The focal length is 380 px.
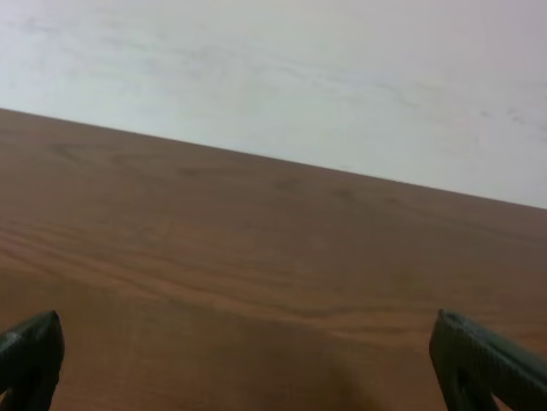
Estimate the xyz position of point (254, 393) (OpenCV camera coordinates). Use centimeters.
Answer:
(-1.3, 13.1, 26.2)

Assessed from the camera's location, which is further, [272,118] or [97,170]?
[272,118]

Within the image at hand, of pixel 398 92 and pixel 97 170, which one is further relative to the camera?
pixel 398 92

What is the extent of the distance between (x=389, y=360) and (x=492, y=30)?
45.6 centimetres

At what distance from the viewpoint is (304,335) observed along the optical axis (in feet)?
1.03

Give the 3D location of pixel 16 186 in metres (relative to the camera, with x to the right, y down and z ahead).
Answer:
(-0.303, -0.022, 0.417)

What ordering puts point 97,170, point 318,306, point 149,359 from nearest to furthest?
point 149,359 < point 318,306 < point 97,170

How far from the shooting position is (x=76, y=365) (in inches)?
9.88

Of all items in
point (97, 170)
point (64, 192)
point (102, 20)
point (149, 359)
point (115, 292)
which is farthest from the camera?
point (102, 20)

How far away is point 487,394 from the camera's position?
0.09m

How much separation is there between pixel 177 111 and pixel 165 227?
258 mm

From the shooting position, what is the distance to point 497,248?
496 millimetres

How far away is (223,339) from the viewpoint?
0.967ft

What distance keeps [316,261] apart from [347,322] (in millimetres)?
83

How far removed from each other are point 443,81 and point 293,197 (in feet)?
0.89

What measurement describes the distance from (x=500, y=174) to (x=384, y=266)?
12.65 inches

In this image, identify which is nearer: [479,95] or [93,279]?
[93,279]

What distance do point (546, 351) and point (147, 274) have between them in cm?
36.6

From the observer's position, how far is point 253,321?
0.32 meters

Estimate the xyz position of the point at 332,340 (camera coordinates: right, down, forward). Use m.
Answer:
(0.048, 0.112, 0.315)

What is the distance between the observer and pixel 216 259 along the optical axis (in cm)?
37.5

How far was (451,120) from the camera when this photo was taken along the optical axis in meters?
0.57

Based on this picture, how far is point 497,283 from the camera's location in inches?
16.95
